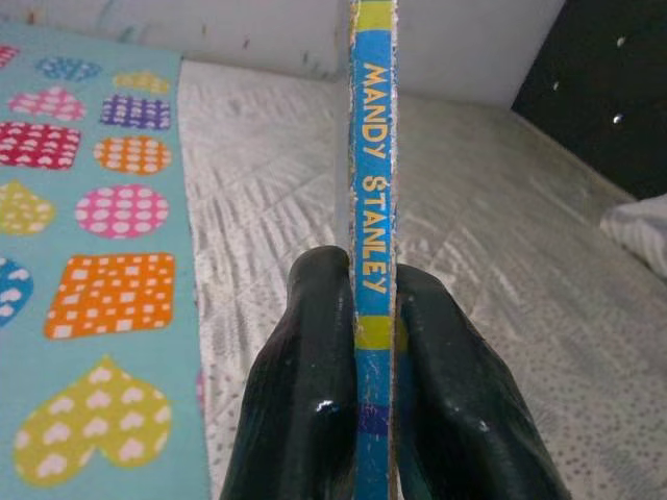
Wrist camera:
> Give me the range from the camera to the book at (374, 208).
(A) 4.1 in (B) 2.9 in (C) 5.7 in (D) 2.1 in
B
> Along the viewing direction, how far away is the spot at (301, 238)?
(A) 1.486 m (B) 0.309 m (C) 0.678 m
C
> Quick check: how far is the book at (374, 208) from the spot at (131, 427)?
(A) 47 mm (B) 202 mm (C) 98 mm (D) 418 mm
D
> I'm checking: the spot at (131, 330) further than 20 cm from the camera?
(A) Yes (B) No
A
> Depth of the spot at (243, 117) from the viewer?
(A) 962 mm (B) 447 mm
A
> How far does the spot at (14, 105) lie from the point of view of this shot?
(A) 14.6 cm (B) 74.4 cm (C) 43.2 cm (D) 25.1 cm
B
